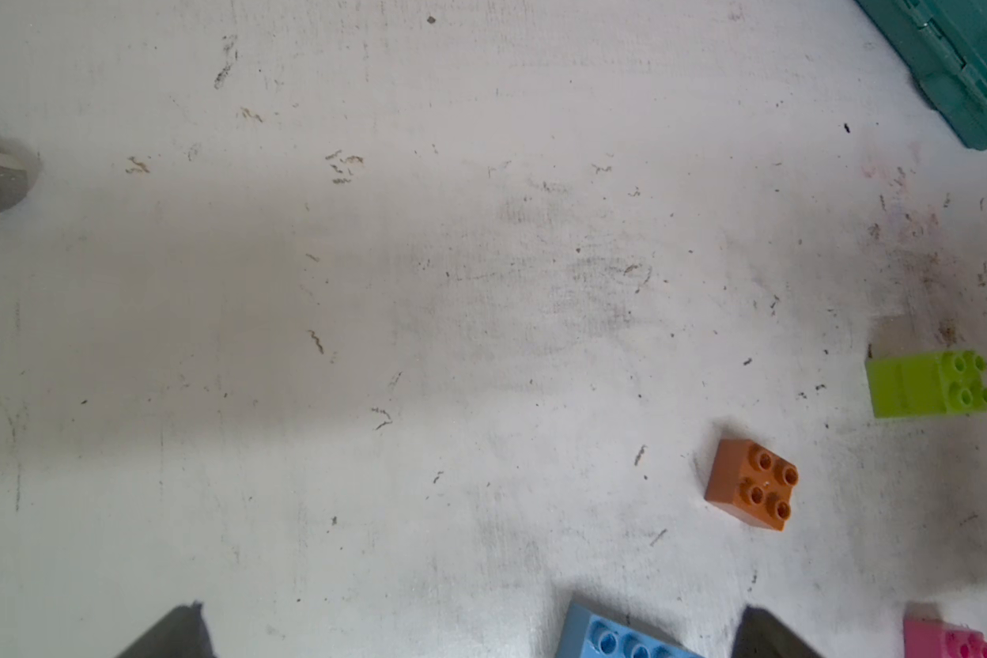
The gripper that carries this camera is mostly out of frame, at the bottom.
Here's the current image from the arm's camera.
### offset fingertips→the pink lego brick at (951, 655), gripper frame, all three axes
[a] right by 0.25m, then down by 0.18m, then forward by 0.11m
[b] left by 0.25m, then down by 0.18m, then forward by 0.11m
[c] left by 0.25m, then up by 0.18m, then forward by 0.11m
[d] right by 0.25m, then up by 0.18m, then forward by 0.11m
[a] right by 0.25m, then down by 0.18m, then forward by 0.11m

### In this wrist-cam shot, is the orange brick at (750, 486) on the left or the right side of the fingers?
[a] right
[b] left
[a] right

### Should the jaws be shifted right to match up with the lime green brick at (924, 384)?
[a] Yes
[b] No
[a] Yes

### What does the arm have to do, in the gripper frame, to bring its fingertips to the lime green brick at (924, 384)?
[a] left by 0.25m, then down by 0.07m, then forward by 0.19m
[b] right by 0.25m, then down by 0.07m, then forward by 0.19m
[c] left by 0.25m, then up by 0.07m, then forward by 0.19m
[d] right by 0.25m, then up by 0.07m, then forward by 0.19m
[b] right by 0.25m, then down by 0.07m, then forward by 0.19m

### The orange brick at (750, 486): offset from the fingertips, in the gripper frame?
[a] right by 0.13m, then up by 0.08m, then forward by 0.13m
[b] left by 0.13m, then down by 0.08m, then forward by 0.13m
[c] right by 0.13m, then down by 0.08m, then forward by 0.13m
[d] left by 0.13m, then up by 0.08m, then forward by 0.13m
[c] right by 0.13m, then down by 0.08m, then forward by 0.13m

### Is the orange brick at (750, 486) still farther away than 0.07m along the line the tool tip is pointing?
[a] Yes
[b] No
[a] Yes

